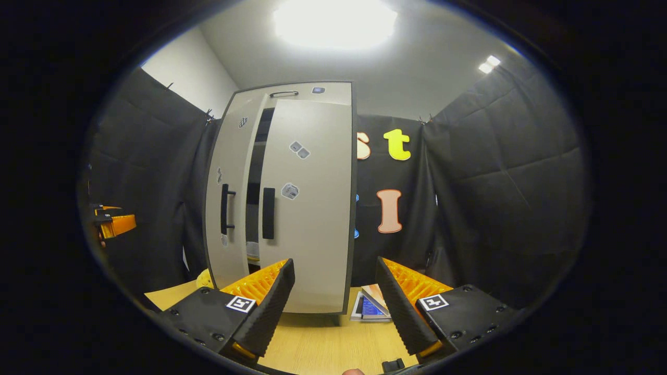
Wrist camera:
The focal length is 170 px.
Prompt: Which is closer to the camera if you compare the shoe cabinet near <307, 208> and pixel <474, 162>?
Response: The shoe cabinet near <307, 208>

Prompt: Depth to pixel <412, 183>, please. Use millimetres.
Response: 1102 mm

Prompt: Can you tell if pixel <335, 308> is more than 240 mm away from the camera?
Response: Yep

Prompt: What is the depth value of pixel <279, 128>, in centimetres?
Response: 45.6 cm

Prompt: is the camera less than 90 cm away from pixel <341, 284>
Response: Yep

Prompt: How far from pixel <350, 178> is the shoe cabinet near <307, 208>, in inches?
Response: 6.1 in

